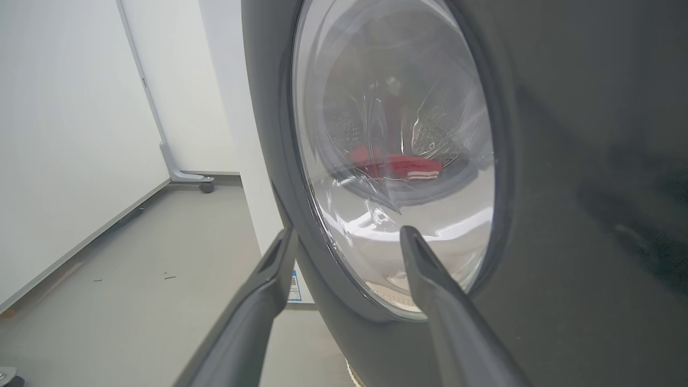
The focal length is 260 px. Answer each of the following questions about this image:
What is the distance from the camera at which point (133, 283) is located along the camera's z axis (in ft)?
1.746

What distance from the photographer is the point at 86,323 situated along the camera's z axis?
448 millimetres

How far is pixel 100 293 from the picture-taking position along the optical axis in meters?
0.500

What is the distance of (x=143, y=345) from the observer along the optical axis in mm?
442

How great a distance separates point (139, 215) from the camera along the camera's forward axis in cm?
70.3

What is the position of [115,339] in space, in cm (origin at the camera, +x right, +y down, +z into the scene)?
(-40.4, 23.5, 43.8)

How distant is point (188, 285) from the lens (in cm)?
55.6

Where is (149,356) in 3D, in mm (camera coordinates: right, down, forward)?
(-335, 258, 429)

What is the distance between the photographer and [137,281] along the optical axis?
538 millimetres

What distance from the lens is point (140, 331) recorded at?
459mm

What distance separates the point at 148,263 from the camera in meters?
0.582

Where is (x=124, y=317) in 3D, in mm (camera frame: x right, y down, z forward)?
(-415, 211, 473)

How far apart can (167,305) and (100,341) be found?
11.3 cm
